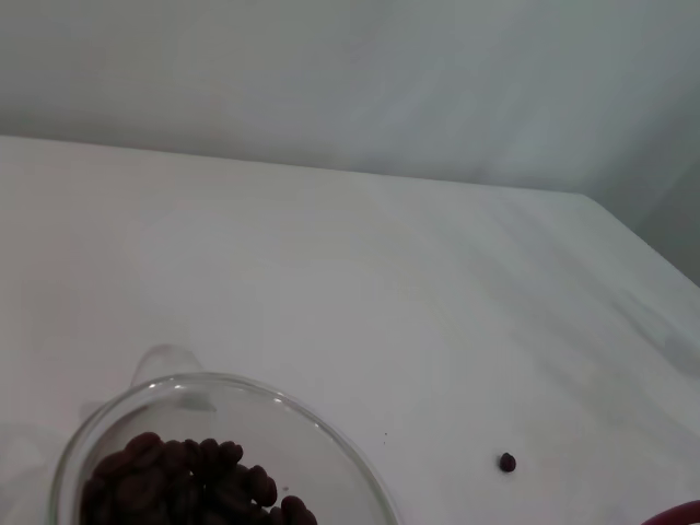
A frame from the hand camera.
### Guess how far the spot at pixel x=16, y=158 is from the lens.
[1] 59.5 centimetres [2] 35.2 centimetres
2

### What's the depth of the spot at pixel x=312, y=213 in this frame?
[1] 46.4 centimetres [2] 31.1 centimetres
1

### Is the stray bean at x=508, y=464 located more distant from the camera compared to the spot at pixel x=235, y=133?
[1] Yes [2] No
2

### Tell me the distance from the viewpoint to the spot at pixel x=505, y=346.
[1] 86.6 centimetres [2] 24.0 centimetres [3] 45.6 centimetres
3

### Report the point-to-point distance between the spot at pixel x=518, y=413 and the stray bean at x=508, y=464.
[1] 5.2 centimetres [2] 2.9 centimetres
1

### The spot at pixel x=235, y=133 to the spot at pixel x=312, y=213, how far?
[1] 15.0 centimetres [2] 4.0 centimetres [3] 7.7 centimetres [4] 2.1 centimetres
3

